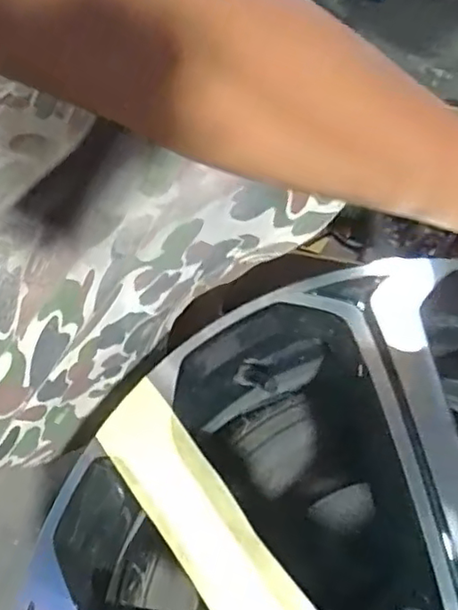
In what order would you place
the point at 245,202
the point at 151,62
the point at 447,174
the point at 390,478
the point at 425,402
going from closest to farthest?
1. the point at 151,62
2. the point at 447,174
3. the point at 245,202
4. the point at 425,402
5. the point at 390,478

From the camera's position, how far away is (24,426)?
37.8cm

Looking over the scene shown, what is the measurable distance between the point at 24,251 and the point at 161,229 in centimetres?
7.8

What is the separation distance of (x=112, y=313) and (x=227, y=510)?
0.135 metres

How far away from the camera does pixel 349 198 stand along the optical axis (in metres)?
0.317

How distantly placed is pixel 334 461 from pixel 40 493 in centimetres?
34.4

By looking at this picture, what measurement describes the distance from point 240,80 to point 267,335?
20.8 centimetres

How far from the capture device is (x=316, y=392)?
2.046ft

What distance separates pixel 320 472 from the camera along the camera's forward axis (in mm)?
596

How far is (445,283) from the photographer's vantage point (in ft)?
1.451

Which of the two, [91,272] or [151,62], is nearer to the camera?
[151,62]

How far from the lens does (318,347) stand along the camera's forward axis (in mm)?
452

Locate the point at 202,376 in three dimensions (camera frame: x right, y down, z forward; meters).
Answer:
(-0.020, 0.048, 0.417)

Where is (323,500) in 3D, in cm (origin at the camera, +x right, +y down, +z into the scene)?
(8.3, 18.1, 59.2)

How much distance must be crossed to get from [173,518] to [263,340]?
13.3 cm

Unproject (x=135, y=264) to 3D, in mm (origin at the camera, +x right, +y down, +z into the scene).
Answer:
(-55, -24, 346)

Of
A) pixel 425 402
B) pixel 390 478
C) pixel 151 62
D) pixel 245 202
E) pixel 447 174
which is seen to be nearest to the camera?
pixel 151 62

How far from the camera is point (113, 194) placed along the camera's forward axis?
0.306 meters

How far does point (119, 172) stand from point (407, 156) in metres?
0.139

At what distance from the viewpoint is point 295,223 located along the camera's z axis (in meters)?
0.396

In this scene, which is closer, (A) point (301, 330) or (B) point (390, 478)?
(A) point (301, 330)

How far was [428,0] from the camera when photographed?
1121 millimetres

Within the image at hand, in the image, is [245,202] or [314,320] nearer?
[245,202]
